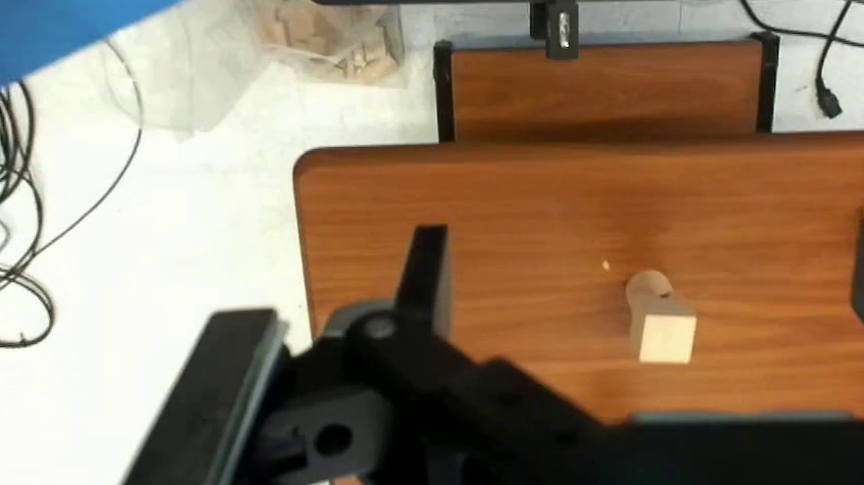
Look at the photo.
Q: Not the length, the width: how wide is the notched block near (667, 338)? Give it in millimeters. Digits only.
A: 40
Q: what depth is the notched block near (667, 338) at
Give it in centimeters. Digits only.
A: 44.8
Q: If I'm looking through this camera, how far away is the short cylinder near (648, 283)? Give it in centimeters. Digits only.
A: 47.7
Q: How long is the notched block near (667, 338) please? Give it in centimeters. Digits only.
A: 6.0
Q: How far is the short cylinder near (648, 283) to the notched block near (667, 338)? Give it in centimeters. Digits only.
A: 4.2
